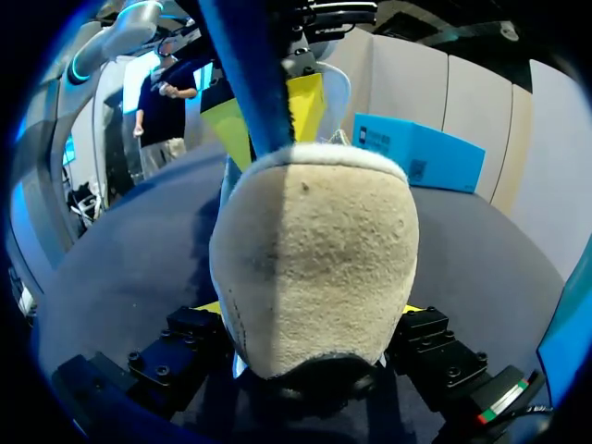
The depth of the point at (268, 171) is 4.9 centimeters.
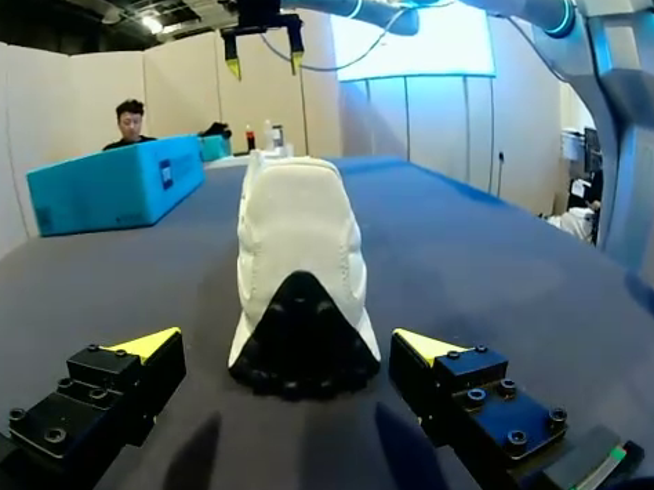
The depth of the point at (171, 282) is 26.3 centimeters.
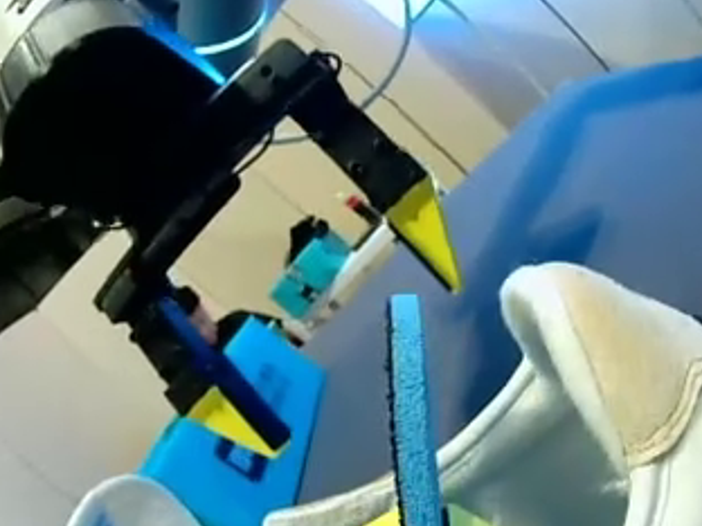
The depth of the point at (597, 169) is 41.3 centimeters.
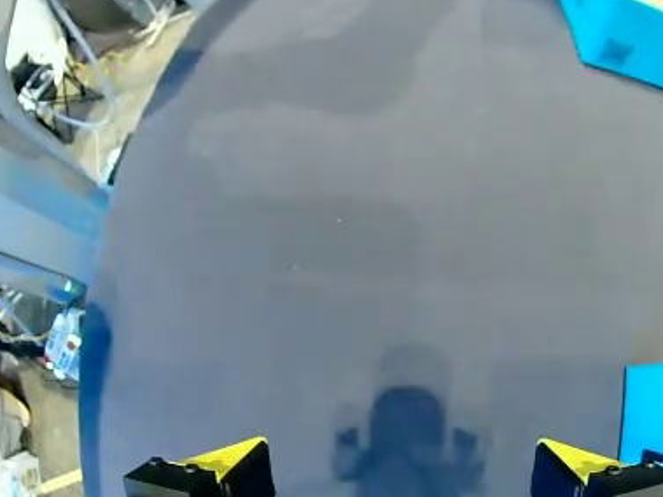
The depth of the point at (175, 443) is 33.5 centimeters.
